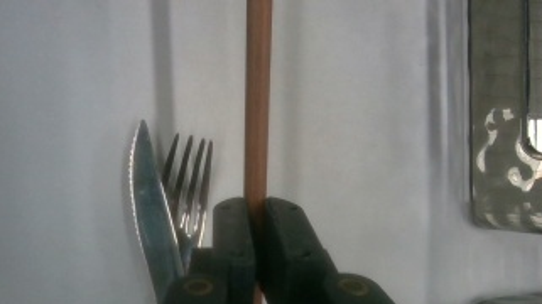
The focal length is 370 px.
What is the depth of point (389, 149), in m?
0.183
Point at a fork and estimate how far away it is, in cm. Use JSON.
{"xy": [186, 190], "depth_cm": 16.1}
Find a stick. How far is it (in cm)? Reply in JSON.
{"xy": [254, 95], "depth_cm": 8.6}
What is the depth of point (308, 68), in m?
0.173
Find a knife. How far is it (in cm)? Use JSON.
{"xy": [152, 215], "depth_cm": 14.9}
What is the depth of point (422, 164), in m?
0.187
